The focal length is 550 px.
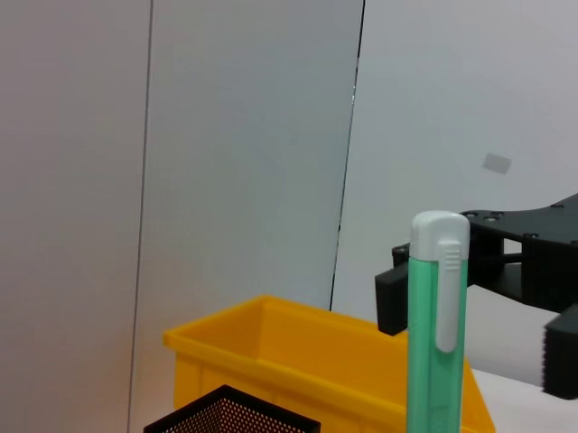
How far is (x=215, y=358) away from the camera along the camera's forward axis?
37.8 centimetres

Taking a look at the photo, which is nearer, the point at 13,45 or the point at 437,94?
the point at 13,45

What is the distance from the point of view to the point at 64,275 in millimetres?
383

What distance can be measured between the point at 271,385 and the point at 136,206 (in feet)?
0.580

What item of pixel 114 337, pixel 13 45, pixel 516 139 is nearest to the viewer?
pixel 13 45

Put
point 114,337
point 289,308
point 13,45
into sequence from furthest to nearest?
point 289,308
point 114,337
point 13,45

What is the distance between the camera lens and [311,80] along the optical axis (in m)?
0.663

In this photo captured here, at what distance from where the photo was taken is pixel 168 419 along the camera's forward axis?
30.6cm

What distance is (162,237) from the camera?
1.526 feet

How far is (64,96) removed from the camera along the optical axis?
0.362m

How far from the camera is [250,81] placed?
549 mm

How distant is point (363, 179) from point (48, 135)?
0.507m

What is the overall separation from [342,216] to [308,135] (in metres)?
0.174

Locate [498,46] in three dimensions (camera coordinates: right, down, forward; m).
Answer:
(0.269, -0.216, 0.692)

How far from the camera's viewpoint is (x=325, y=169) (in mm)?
737

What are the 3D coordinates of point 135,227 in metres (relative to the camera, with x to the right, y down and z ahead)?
(-0.116, 0.007, 0.436)

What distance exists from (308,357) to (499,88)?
432 mm

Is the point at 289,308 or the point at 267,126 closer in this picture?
the point at 289,308

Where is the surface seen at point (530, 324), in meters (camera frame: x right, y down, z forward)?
(0.314, 0.134, 0.705)

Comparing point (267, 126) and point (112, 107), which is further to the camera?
point (267, 126)

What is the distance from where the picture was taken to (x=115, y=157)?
1.334ft

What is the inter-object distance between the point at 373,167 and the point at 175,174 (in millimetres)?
381

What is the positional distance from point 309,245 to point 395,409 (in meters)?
0.416
